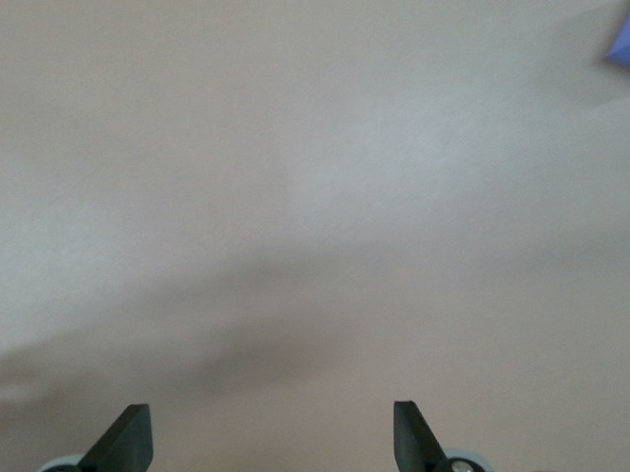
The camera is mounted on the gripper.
> fingers to the purple block near <624, 52> how far
41.9 centimeters.
